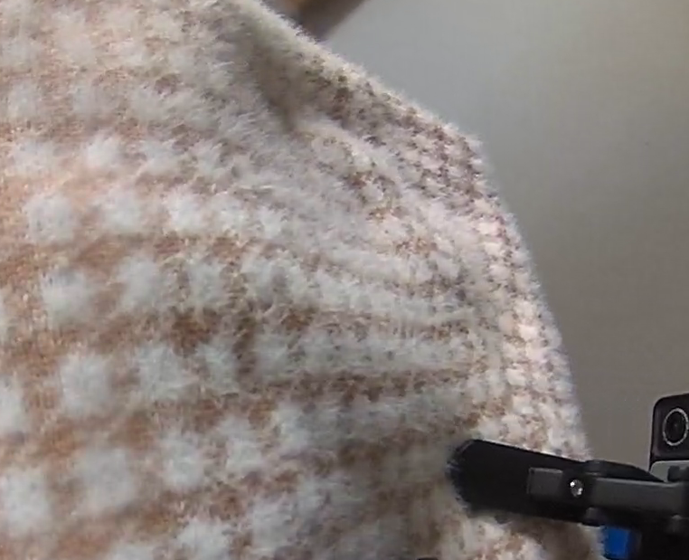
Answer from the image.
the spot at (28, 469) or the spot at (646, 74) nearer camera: spot at (28, 469)
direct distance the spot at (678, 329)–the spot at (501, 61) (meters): 0.8
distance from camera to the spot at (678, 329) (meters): 1.7
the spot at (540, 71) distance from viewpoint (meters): 1.7
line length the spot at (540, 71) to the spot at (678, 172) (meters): 0.5
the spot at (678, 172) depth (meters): 1.7
